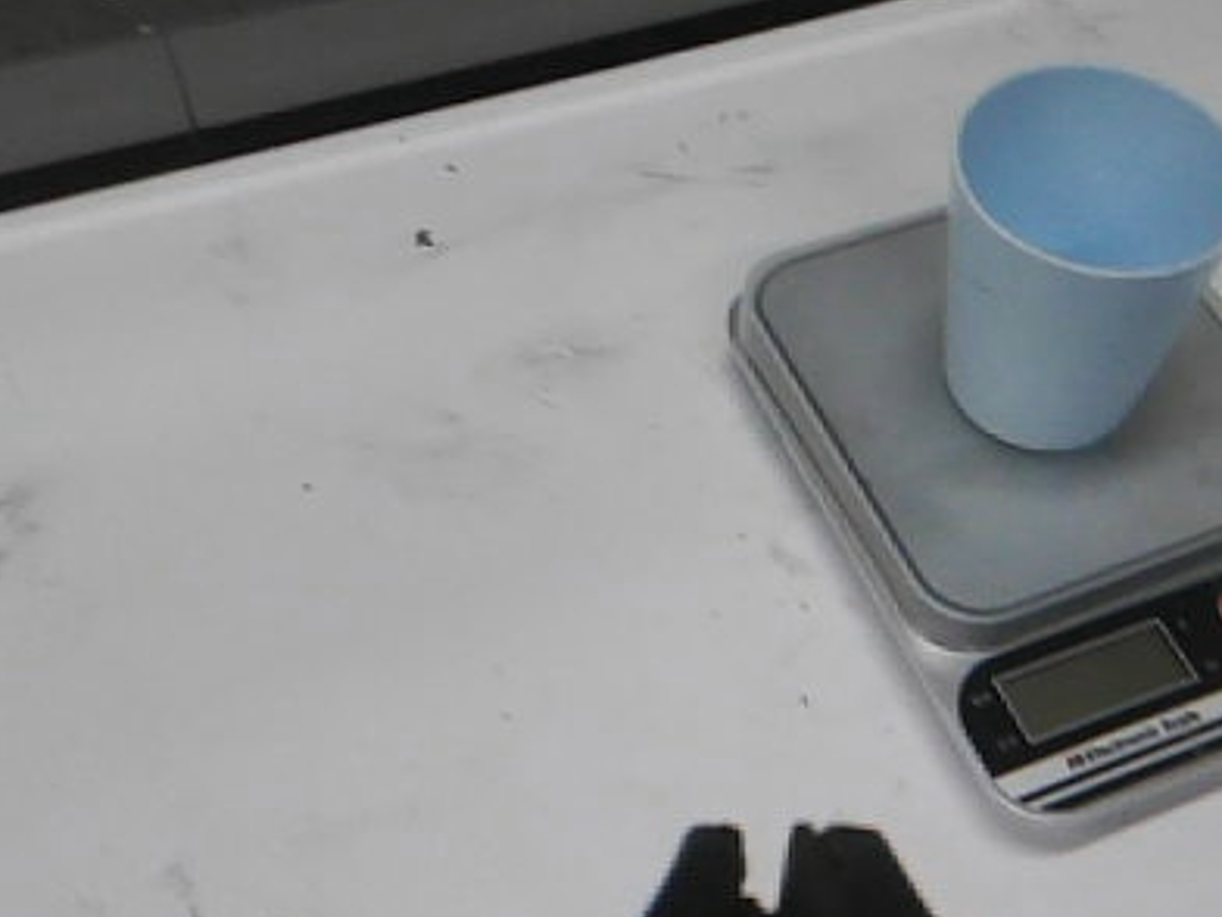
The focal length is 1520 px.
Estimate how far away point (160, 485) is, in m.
0.457
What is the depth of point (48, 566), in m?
0.438
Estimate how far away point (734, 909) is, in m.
0.108
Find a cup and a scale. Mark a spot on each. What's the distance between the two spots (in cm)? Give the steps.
Cup: pixel (1098, 188), depth ≈ 42.1 cm
Scale: pixel (1133, 619), depth ≈ 42.9 cm
Gap across the image ≈ 11.9 cm
Depth gap = 42.9 - 42.1 = 0.8 cm
Total distance = sqrt(gap across the image^2 + depth gap^2) = sqrt(11.9^2 + 0.8^2) = 11.9 cm
